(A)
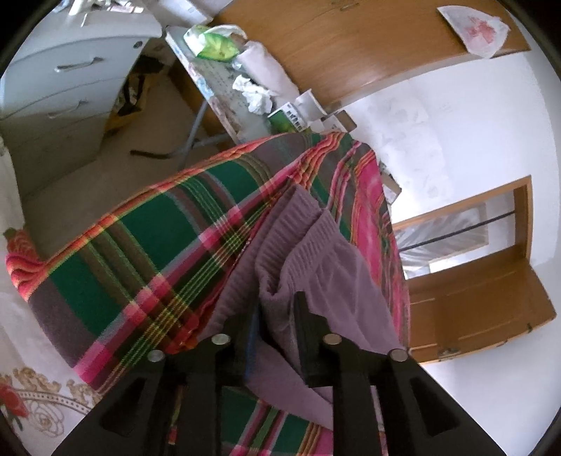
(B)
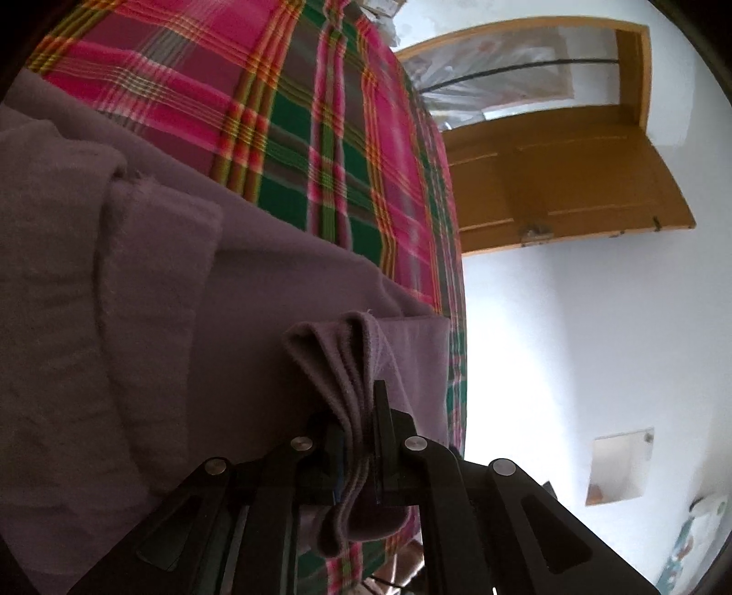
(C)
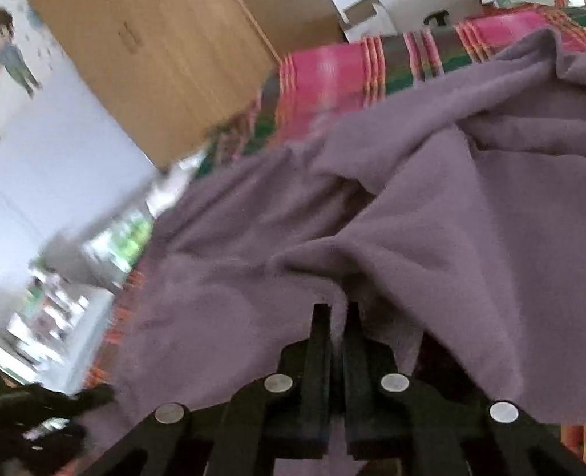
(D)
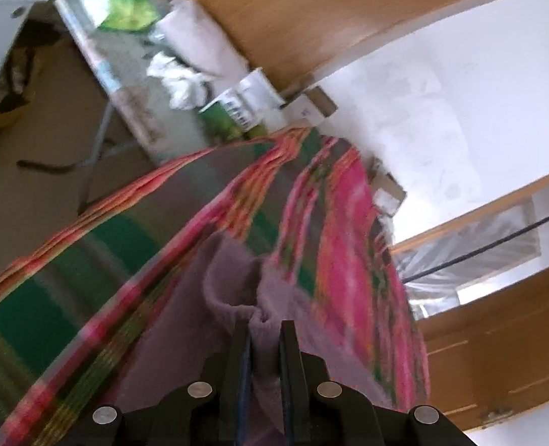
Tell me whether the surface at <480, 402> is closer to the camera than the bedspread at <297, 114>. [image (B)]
No
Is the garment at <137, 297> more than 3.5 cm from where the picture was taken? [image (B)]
Yes
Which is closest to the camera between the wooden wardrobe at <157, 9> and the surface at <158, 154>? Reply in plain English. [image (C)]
The nearer one is the wooden wardrobe at <157, 9>.
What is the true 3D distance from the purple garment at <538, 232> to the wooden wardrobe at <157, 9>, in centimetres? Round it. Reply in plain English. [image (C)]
Approximately 109 cm.
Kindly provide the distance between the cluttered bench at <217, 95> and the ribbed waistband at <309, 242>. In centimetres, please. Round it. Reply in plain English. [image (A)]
Estimated: 40 cm.
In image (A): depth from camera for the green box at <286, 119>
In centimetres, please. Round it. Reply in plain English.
50 cm or so.
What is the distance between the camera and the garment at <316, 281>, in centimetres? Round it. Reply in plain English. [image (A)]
16 cm from the camera.
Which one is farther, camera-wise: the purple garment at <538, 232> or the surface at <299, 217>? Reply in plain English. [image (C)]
It's the surface at <299, 217>.
